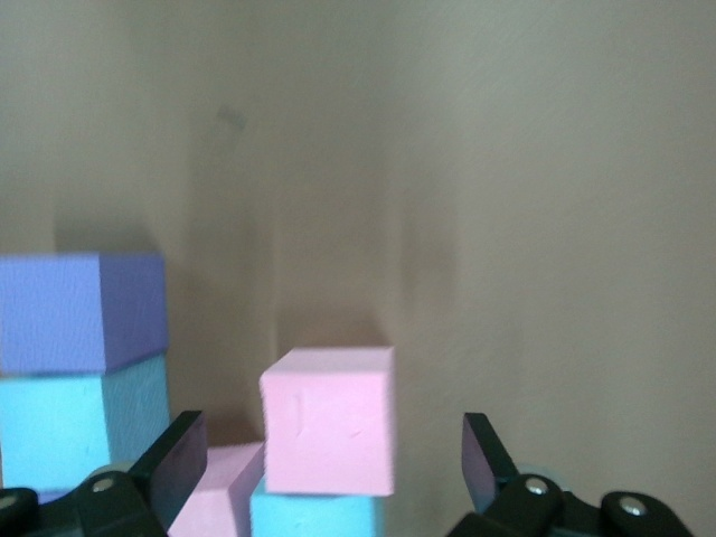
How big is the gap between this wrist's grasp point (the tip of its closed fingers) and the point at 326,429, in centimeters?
3.9

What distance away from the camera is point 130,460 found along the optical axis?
235 mm

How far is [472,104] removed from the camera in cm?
24.9

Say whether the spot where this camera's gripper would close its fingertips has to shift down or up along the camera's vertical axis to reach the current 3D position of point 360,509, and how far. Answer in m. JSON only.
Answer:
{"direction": "down", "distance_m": 0.051}

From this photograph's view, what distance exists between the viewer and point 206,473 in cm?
23.6

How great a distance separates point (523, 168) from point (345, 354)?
14.6 cm

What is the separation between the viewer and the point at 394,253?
25.6 centimetres

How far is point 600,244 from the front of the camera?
244 millimetres

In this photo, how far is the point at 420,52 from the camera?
25.0 centimetres

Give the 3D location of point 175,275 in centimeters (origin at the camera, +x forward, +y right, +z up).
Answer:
(27.1, -11.7, -0.2)

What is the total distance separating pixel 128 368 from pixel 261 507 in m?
0.105

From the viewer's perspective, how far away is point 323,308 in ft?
0.858

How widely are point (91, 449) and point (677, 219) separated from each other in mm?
336

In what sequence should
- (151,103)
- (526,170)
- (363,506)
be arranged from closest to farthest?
(363,506) < (526,170) < (151,103)

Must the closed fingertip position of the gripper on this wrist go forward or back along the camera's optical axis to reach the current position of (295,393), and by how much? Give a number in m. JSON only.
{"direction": "forward", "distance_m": 0.038}

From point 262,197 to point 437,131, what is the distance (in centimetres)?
11.1

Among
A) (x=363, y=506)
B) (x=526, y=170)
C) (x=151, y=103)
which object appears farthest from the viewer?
(x=151, y=103)

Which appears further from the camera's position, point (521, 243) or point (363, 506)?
point (521, 243)

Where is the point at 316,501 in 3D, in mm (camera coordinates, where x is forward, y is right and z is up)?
(207, -22, -110)

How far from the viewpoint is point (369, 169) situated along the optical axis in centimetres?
25.6

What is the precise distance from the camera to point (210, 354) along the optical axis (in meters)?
0.271

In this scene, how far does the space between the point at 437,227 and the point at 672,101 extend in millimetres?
145

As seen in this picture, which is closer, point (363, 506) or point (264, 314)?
point (363, 506)

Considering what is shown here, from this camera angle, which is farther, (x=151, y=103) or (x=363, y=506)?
(x=151, y=103)

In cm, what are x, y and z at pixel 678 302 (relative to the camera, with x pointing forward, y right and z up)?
(24.0, 17.7, -1.6)

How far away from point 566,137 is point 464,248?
8.5 cm

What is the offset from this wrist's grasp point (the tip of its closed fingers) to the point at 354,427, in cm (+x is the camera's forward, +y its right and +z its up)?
(3.6, 0.7, -0.9)
